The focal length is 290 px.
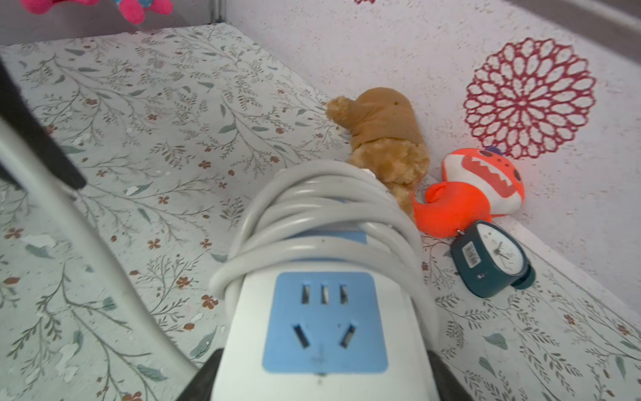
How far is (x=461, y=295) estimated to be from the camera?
1.320ft

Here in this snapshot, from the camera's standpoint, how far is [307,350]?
0.075 m

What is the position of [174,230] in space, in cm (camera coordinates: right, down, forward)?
(-17.8, 3.4, 36.2)

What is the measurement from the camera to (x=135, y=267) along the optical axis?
0.322 metres

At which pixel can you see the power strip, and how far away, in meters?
(325,398), 0.067 meters

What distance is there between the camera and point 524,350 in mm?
370

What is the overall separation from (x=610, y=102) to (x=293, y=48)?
59.8 centimetres

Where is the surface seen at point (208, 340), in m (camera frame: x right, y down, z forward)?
(-0.111, 0.130, 0.294)

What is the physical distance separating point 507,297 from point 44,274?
562mm

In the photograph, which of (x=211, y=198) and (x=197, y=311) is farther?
(x=211, y=198)

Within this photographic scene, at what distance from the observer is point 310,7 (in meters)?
0.635

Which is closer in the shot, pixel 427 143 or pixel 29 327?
pixel 29 327

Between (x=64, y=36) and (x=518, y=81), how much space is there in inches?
32.53

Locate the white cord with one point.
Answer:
(318, 211)

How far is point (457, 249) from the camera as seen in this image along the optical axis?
1.398 ft

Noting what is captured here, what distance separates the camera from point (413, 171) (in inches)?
16.07

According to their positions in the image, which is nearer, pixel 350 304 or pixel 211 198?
pixel 350 304

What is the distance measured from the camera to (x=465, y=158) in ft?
1.545

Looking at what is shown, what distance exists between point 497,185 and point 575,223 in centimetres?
16.4
